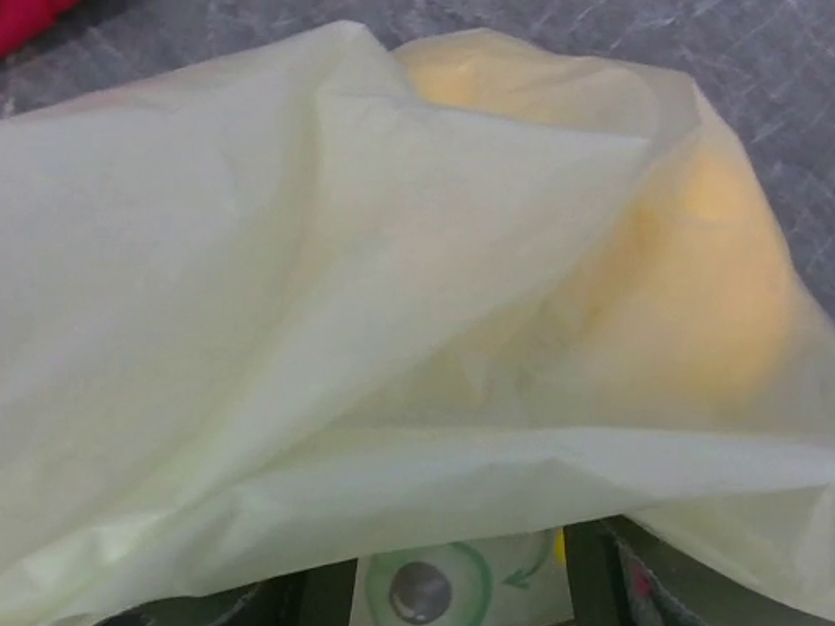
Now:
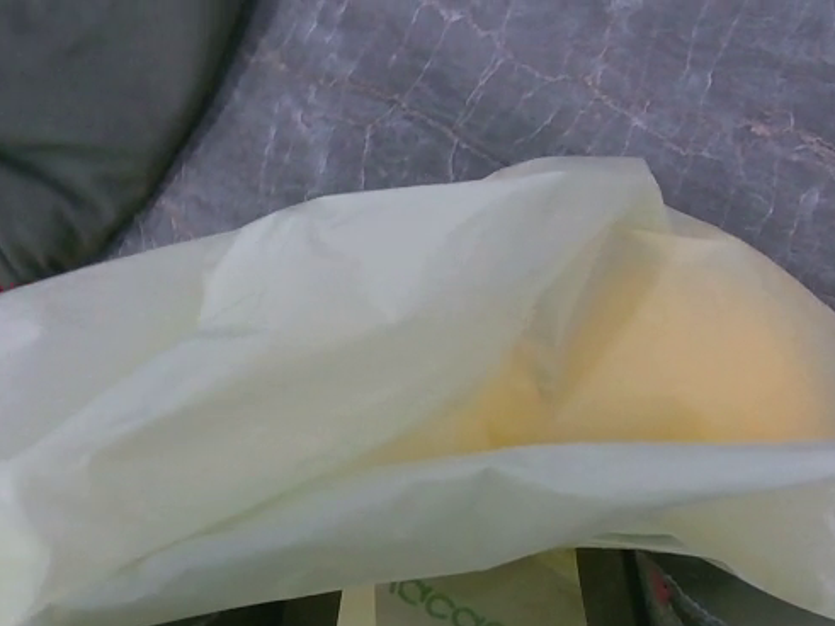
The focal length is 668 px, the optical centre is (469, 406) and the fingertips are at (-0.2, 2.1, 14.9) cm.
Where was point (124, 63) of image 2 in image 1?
out of view
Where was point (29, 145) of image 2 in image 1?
out of view
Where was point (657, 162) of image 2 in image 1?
[791, 42]
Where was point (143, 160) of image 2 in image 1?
out of view
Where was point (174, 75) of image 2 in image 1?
out of view
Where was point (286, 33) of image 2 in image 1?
out of view
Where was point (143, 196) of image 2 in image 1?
out of view
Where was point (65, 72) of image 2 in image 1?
out of view
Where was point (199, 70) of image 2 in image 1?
out of view
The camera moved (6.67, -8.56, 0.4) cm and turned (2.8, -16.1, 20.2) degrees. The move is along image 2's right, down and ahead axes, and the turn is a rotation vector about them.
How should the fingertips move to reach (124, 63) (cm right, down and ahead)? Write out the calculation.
Same point in image 1: out of view, so can't triangulate
Depth by eye ≈ 21.9 cm
Right of the camera ≈ -11.5 cm
Down from the camera ≈ -11.4 cm
From the fingertips = (right, down, depth) - fingertips = (-11.5, -11.4, 21.9) - (-0.2, 2.1, 14.9) = (-11.3, -13.5, 7.0) cm
Would the fingertips close on that exact spot? no
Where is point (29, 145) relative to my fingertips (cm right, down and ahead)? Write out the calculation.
Same point in image 1: out of view, so can't triangulate
Depth by eye ≈ 22.4 cm
Right of the camera ≈ -15.0 cm
Down from the camera ≈ -8.9 cm
From the fingertips = (right, down, depth) - fingertips = (-15.0, -8.9, 22.4) - (-0.2, 2.1, 14.9) = (-14.8, -11.0, 7.5) cm
Would the fingertips close on that exact spot? no
